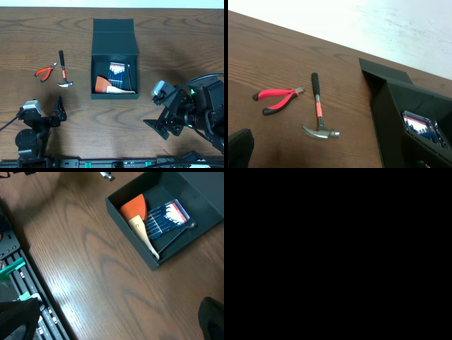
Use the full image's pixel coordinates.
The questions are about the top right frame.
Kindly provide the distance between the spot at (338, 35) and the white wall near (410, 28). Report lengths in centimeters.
~26.3 cm
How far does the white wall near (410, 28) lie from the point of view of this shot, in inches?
~22.4 in
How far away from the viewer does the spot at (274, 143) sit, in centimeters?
~23.1 cm
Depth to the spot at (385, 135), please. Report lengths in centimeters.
~28.8 cm
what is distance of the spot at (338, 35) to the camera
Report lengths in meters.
~0.582 m
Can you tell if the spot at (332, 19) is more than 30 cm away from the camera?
yes
